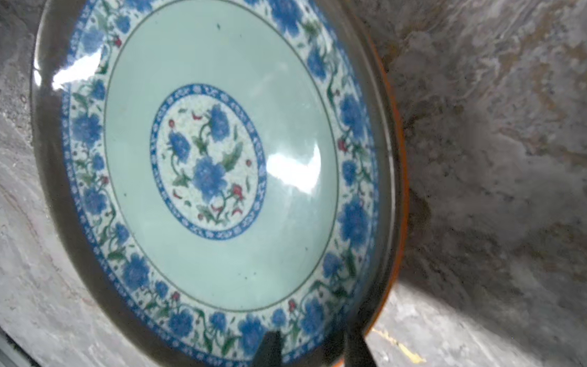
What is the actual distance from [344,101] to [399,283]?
0.065 m

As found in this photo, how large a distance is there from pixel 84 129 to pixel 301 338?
0.118 meters

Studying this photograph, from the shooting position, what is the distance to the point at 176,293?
14.8 centimetres

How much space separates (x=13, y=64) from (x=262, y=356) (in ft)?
0.675

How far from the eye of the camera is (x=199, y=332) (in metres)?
0.141

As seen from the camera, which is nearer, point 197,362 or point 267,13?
point 267,13

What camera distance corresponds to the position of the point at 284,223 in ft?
0.395

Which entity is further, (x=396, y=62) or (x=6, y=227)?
(x=6, y=227)

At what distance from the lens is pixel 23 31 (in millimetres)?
185

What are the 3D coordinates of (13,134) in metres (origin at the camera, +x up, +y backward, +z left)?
(0.028, -0.208, 0.159)

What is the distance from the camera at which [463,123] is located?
103 millimetres

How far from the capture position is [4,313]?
25.7 centimetres

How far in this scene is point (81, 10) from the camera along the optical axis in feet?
0.431

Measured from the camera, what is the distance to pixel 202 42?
0.117 metres

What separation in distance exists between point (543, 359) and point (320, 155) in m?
0.090

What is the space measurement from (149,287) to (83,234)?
0.119 feet

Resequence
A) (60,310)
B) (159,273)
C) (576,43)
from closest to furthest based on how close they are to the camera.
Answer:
(576,43) → (159,273) → (60,310)

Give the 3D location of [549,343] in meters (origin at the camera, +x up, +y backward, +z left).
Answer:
(-0.045, -0.106, -0.078)

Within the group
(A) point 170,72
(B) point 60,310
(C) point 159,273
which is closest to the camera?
(A) point 170,72

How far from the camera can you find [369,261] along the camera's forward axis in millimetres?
96

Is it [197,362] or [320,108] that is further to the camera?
[197,362]

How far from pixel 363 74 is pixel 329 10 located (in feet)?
0.059

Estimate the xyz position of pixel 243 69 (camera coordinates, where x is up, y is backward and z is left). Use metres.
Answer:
(0.035, -0.112, 0.016)
